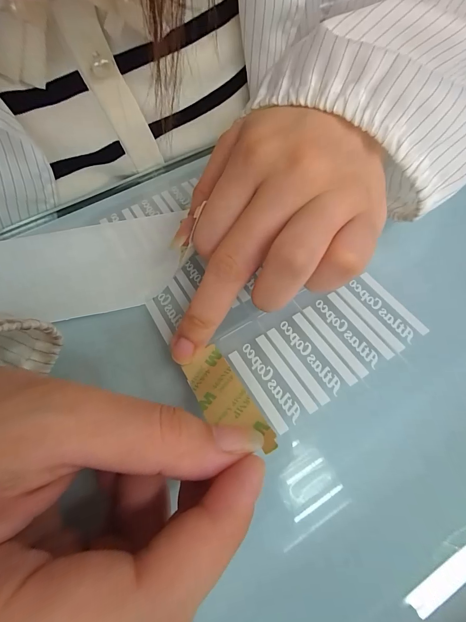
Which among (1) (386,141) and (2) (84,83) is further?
(2) (84,83)

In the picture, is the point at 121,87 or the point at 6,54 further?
the point at 121,87

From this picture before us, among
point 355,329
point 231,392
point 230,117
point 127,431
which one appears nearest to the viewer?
point 127,431

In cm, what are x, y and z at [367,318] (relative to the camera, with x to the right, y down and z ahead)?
(6.6, 0.4, 14.8)

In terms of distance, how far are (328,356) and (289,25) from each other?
20.0 cm

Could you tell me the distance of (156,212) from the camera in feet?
0.64

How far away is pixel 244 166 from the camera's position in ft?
0.40

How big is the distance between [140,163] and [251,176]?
128 millimetres

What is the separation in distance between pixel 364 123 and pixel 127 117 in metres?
0.14

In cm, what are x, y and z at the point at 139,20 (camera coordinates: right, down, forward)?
(-4.8, -14.9, 15.5)

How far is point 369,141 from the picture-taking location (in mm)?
133

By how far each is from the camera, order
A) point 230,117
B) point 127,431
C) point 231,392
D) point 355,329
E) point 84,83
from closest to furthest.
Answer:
point 127,431, point 231,392, point 355,329, point 84,83, point 230,117

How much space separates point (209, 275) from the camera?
12.4cm

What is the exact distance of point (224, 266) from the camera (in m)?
0.12

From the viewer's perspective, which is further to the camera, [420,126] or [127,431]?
[420,126]

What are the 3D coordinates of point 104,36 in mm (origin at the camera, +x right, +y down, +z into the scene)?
(-69, -147, 161)

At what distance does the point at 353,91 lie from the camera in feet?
0.43

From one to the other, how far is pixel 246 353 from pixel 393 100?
0.418ft

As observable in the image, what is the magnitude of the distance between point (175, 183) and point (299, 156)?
11.9 centimetres

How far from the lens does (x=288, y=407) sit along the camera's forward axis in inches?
5.08

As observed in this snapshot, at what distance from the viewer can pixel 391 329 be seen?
14.3 cm

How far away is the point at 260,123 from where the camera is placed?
125 mm
